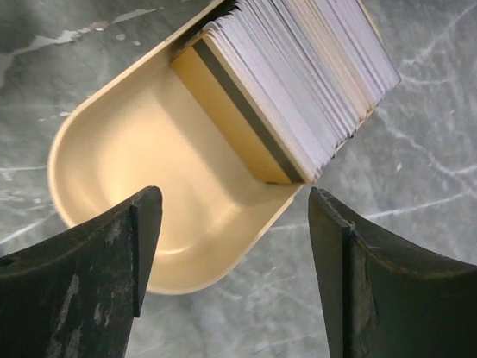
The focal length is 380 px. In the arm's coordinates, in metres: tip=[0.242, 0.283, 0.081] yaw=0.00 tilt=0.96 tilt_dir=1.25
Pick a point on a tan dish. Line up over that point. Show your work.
Tan dish: at (126, 151)
Where the gripper would land: (188, 184)
Error right in the image ~ -0.033 m
Error up in the image ~ 0.018 m
Image right, in the arm's axes = (cos(yaw), sin(yaw)) = (cos(0.00), sin(0.00)) = (1.000, 0.000)
Image up, in the arm's axes = (-sin(yaw), cos(yaw)) = (0.000, 1.000)
Move = error right * image right + error up * image up = -0.033 * (1.000, 0.000) + 0.018 * (0.000, 1.000) = (-0.033, 0.018) m
New position = tip + move = (0.242, 0.283) + (-0.033, 0.018) = (0.209, 0.301) m
Distance to move = sqrt((-0.033)**2 + 0.018**2) = 0.038 m
Lined up before moving (within 0.02 m)? 0.038 >= 0.02, so no
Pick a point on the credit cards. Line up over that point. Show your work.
Credit cards: at (298, 56)
Where the gripper would land: (188, 184)
Error right in the image ~ 0.039 m
Error up in the image ~ 0.063 m
Image right, in the arm's axes = (cos(yaw), sin(yaw)) = (cos(0.00), sin(0.00)) = (1.000, 0.000)
Image up, in the arm's axes = (-sin(yaw), cos(yaw)) = (0.000, 1.000)
Move = error right * image right + error up * image up = 0.039 * (1.000, 0.000) + 0.063 * (0.000, 1.000) = (0.039, 0.063) m
New position = tip + move = (0.242, 0.283) + (0.039, 0.063) = (0.281, 0.346) m
Distance to move = sqrt(0.039**2 + 0.063**2) = 0.074 m
Lined up before moving (within 0.02 m)? 0.074 >= 0.02, so no
